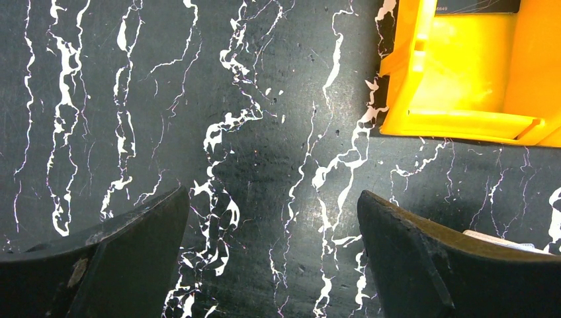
Q1. How far is the surface at (x=274, y=204) from me, looking through this camera? Tell me briefly.
A1. Roughly 0.27 m from the viewpoint.

Q2. Need depth of the surface at (x=37, y=50) from the camera. Tell me briefly.
A2. 0.27 m from the camera.

Q3. Camera-to-surface at (x=52, y=52) range? Tell me briefly.
A3. Maybe 0.27 m.

Q4. Looking at this photo, what's the depth of the surface at (x=186, y=68)? Tell me briefly.
A4. Depth: 0.26 m.

